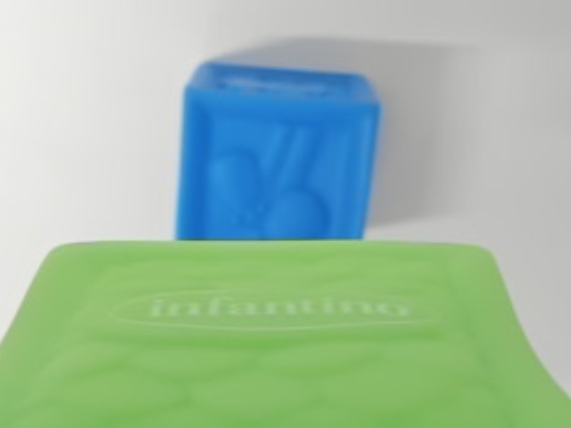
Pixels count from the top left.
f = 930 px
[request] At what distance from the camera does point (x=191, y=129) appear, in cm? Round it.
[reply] 25 cm
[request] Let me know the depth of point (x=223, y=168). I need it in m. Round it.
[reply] 0.26 m
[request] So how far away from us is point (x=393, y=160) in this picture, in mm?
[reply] 304 mm
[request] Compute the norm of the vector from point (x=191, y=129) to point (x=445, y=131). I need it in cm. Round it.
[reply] 9 cm
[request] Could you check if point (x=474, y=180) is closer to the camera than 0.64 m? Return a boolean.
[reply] true
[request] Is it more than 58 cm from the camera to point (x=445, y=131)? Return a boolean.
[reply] false
